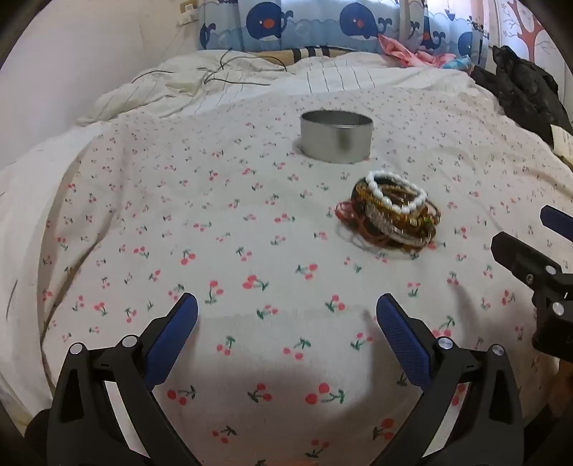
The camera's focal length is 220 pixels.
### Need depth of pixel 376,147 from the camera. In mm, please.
Pixel 376,147 sits about 266 mm away.

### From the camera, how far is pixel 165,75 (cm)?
That's 59.7 cm.

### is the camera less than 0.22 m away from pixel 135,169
No.

